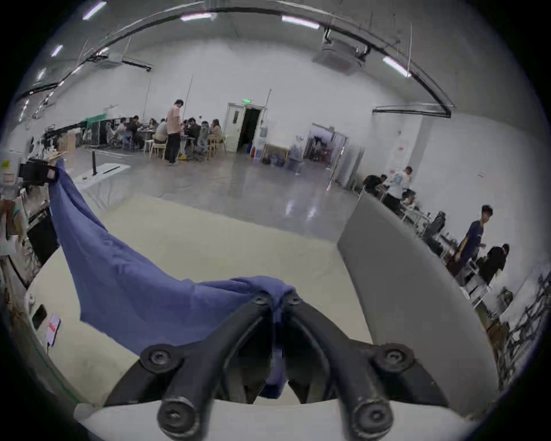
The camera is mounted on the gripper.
How far does the point at column 154, row 156 lie from the point of view of this shot? Tell me briefly.
It's roughly 3.87 m from the lens.

camera to the point at column 277, row 79 distance pls
Tell me briefly.
I'd say 4.77 m.

For this image, determine the depth of the point at column 313, row 228. Tell me briefly.
Around 2.59 m.

Distance of the point at column 360, row 314 from the lens? Tell me briefly.
Approximately 0.75 m.

For the point at column 371, row 140 and the point at column 275, row 215, whose distance to the camera is larger? Tell me briefly.
The point at column 371, row 140 is the farther one.

What depth would a depth sensor at the camera report for the point at column 345, row 308? Tell me briefly.
That's 0.78 m.

Measure the point at column 360, row 314 to the point at column 371, row 140, straight line. Tell me briefly.
Close to 7.57 m.

Estimate the true distance between the point at column 275, row 215 and the point at column 313, row 228. Tell me briefly.
I'd say 0.65 m.

